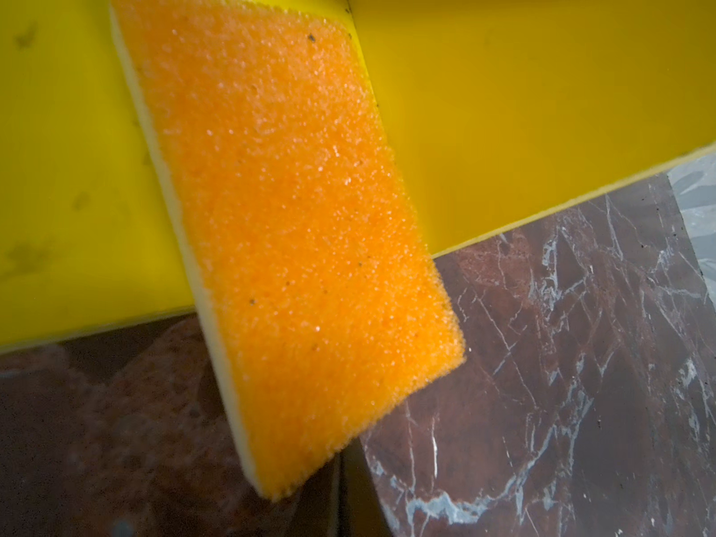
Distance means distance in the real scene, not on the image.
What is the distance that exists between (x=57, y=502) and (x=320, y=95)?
0.118m

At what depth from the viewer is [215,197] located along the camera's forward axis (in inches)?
2.63

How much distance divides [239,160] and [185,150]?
0.012 metres

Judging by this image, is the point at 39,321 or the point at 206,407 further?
the point at 206,407

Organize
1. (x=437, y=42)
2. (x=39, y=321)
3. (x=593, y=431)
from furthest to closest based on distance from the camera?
(x=593, y=431)
(x=437, y=42)
(x=39, y=321)

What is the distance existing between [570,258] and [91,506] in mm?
283

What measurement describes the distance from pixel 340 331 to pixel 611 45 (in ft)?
0.291

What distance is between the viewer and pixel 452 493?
4.91 inches

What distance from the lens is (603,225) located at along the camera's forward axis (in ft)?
0.942

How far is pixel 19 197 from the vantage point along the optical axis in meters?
0.063

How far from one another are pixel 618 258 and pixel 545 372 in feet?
0.585

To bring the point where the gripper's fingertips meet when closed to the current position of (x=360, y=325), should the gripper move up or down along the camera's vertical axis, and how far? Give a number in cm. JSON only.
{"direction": "up", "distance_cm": 3.6}

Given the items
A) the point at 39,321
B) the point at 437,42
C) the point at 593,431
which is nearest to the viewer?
the point at 39,321

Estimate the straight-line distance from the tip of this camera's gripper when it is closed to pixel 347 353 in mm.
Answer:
35

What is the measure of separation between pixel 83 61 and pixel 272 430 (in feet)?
0.334

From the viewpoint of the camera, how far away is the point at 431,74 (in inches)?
4.29

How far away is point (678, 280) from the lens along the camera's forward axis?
37.4 cm

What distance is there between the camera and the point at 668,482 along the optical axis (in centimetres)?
23.3

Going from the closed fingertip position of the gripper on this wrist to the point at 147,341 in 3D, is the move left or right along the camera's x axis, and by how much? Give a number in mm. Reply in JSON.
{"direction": "left", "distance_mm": 51}

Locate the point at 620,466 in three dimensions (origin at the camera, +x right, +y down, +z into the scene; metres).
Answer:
(0.166, 0.118, 0.202)

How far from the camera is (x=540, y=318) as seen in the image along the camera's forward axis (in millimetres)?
192

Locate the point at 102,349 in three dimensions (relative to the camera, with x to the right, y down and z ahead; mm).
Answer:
(-66, 20, 74)

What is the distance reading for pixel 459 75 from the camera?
102 mm

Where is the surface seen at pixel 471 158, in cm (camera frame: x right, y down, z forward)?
(3.8, -3.4, 10.3)

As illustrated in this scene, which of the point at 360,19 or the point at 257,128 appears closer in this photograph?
the point at 257,128

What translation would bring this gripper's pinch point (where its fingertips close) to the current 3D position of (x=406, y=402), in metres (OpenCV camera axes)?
(0.026, 0.000, 0.028)
